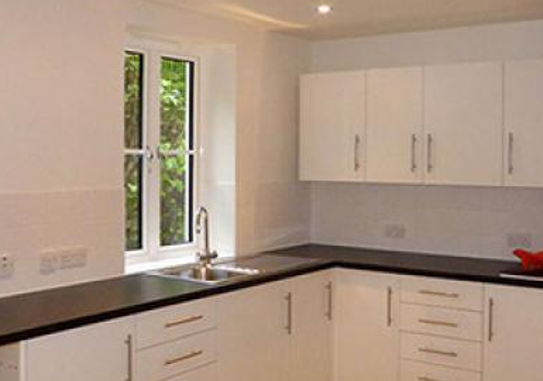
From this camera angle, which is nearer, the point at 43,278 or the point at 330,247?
the point at 43,278

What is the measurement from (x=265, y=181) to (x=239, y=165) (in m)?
0.29

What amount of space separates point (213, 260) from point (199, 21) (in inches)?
53.0

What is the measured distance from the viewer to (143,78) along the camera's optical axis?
4.18 metres

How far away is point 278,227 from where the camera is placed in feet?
16.0

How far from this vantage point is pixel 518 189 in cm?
429

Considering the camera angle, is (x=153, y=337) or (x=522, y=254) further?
(x=522, y=254)

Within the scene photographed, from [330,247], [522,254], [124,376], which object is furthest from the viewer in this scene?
[330,247]

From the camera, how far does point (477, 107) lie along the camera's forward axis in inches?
162

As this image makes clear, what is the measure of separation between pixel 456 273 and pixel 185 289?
1.44 m

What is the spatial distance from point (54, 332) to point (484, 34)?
3026 mm

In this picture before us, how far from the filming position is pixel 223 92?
456 cm

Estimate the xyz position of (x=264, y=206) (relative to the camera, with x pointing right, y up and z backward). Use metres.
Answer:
(-0.04, -0.10, -4.75)

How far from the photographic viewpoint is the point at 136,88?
4.15m

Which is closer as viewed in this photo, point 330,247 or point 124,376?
point 124,376

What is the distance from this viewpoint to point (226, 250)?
4538 millimetres

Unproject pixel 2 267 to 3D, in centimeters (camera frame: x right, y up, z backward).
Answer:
(-114, -33, -321)

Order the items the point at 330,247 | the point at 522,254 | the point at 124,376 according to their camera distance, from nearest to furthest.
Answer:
the point at 124,376 → the point at 522,254 → the point at 330,247

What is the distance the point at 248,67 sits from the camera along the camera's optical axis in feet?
15.0

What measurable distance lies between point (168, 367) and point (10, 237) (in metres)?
0.88

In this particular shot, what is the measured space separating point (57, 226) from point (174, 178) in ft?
3.55

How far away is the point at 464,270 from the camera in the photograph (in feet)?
12.9

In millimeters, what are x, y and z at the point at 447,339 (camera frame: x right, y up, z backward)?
(938, -792, -3892)
